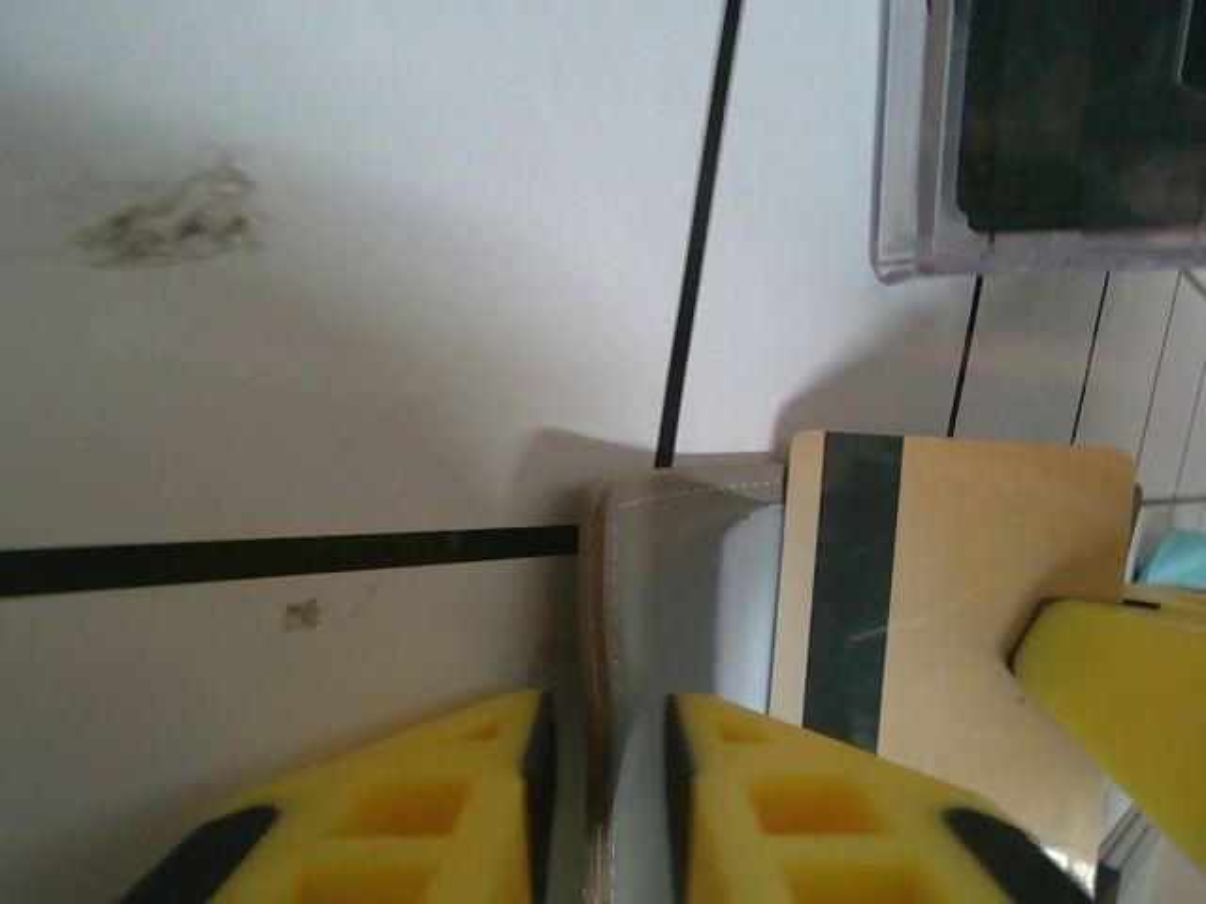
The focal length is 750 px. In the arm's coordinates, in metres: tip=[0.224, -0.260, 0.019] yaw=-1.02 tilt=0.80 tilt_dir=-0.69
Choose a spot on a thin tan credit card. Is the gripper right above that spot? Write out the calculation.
Thin tan credit card: pixel (924, 545)
Going straight down, the gripper lands at: (592, 717)
Gap right in the picture ≈ 0.059 m
Gap up in the picture ≈ 0.013 m
Picture right, in the arm's axes = (cos(yaw), sin(yaw)) = (cos(-1.02), sin(-1.02)) = (0.523, -0.852)
Picture up, in the arm's axes = (-sin(yaw), cos(yaw)) = (0.852, 0.523)
Move = gap right × picture right + gap up × picture up = 0.059 × (0.523, -0.852) + 0.013 × (0.852, 0.523) = (0.042, -0.043) m
Target = tip + move = (0.224, -0.260) + (0.042, -0.043) = (0.266, -0.303) m
Length of the move = √(0.042² + (-0.043)²) = 0.060 m
Lined up (within 0.02 m)? 0.060 ≥ 0.02, so no
